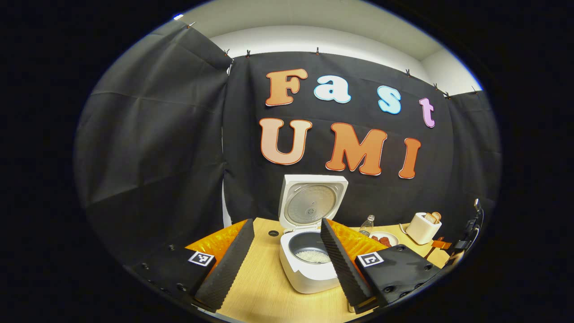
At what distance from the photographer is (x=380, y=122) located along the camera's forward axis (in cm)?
72.5

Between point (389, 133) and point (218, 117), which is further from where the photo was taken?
point (218, 117)

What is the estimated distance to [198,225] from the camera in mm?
701

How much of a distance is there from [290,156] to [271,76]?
648 millimetres

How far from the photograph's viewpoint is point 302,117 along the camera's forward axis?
820 mm

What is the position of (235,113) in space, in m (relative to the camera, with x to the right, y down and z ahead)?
(-0.350, -0.396, 0.904)

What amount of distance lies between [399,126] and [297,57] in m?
0.894

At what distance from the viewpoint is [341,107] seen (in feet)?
2.512

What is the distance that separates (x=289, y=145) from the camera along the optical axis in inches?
33.80

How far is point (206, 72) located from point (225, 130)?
19.50 inches

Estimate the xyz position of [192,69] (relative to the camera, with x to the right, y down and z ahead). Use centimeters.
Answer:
(-52.9, -59.9, 50.3)

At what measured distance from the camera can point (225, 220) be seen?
102.6 cm

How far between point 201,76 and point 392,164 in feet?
4.416

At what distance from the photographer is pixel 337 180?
1.516 feet

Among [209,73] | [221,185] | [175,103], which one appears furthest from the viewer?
[221,185]

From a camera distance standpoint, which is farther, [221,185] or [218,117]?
[221,185]

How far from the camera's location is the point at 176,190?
1.874 feet

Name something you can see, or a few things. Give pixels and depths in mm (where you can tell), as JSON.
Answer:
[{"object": "bottle", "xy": [367, 224], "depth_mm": 506}, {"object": "white rice cooker", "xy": [309, 274]}]
